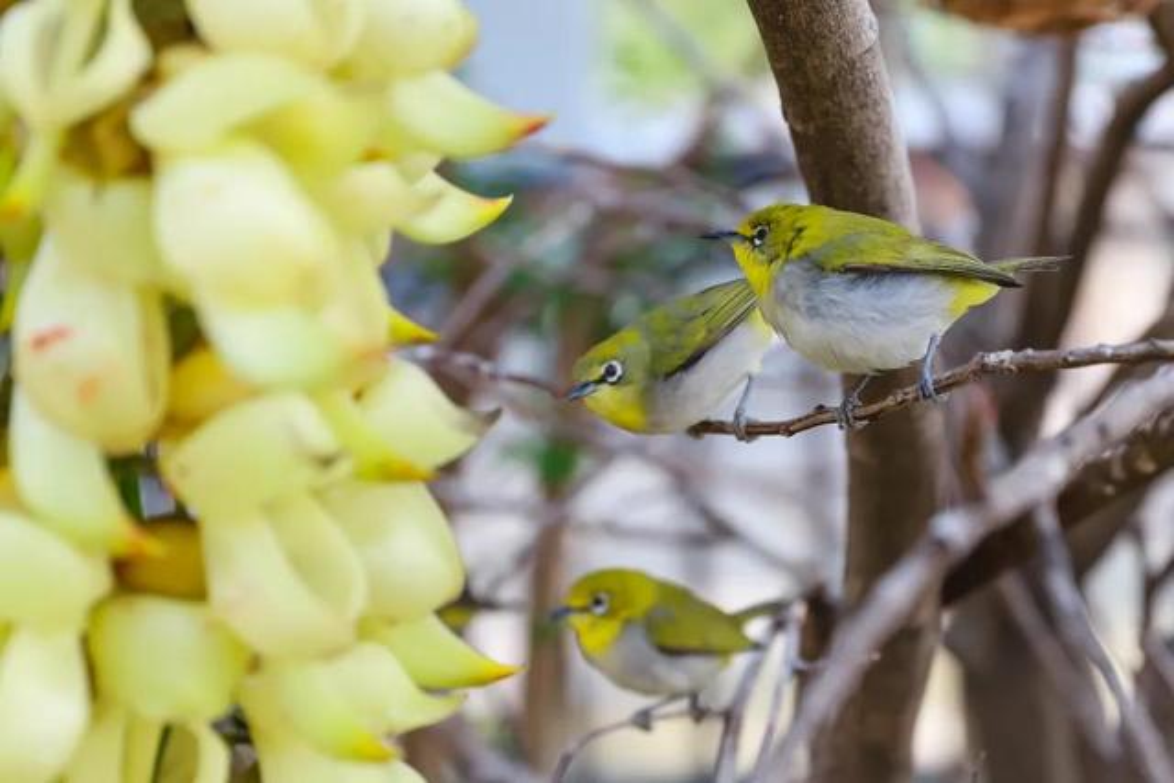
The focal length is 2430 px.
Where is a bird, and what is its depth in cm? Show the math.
Location: (861, 288)
Edges: (703, 237), (1055, 266)
Size in pixels = sqrt((1055 - 703)**2 + (266 - 237)**2) = 353 px
Real size ~ 10.5 cm
Distance from the camera = focal length * real size / size in pixels = 2430 * 10.5 / 353 = 72.3 cm
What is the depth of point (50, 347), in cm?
38.3
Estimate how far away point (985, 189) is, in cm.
109.5
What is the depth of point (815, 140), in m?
0.576
